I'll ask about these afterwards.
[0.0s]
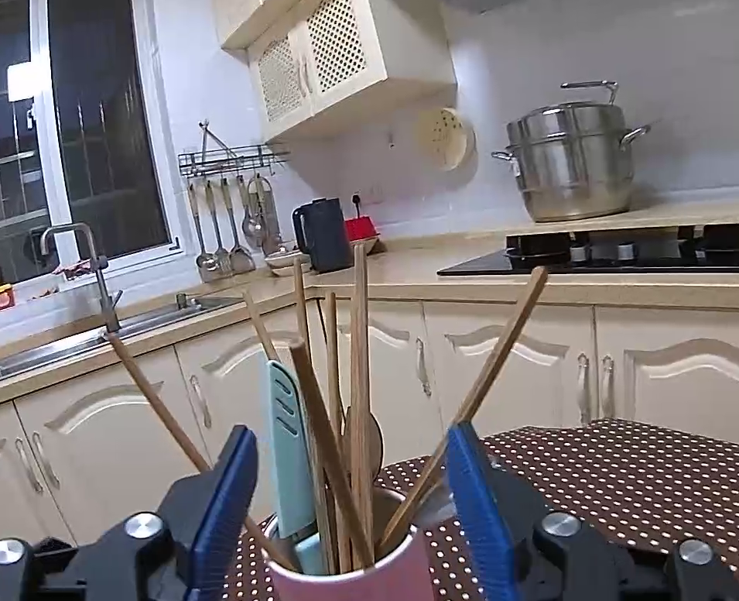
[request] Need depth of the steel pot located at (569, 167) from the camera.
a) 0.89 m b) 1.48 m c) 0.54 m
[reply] a) 0.89 m
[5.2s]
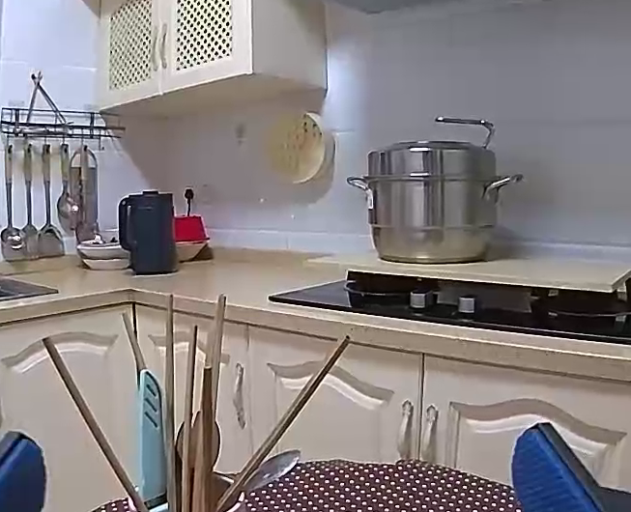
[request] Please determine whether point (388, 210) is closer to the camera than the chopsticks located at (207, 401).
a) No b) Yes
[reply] a) No
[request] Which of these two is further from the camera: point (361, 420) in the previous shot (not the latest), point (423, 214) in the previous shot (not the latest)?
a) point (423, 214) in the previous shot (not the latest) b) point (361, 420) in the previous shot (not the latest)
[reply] a) point (423, 214) in the previous shot (not the latest)
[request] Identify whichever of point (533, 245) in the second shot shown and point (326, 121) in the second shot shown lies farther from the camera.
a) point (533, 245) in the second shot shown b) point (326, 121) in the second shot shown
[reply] b) point (326, 121) in the second shot shown
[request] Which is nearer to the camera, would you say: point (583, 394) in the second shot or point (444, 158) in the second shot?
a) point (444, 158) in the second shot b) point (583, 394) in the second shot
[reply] b) point (583, 394) in the second shot
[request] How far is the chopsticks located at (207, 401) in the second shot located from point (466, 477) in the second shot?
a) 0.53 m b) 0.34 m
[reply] b) 0.34 m
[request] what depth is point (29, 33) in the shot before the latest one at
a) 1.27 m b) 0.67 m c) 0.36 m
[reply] a) 1.27 m
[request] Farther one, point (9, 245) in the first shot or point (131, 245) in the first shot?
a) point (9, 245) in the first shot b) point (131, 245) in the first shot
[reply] b) point (131, 245) in the first shot
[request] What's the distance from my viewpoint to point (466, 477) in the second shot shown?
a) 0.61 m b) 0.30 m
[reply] a) 0.61 m
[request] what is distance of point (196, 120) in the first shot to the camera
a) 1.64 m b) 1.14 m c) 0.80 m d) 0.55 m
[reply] a) 1.64 m
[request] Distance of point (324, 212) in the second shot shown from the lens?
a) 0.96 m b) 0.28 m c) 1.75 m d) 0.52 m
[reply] c) 1.75 m
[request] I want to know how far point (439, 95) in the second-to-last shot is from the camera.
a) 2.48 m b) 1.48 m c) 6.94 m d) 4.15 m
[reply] b) 1.48 m
